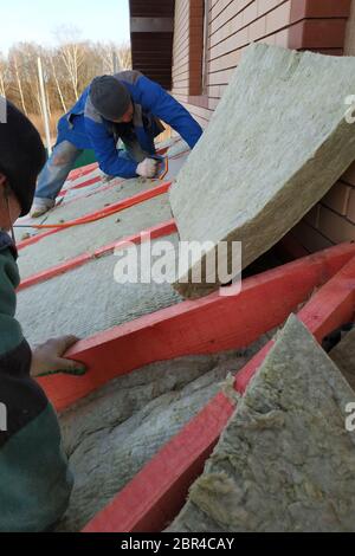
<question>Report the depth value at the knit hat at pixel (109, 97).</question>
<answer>around 291 cm</answer>
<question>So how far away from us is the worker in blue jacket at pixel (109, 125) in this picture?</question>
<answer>around 328 cm</answer>
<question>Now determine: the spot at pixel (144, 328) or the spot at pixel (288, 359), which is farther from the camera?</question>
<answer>the spot at pixel (144, 328)</answer>
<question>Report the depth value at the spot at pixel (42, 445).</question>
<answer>around 138 cm</answer>
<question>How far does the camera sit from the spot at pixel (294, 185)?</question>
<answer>around 155 cm</answer>
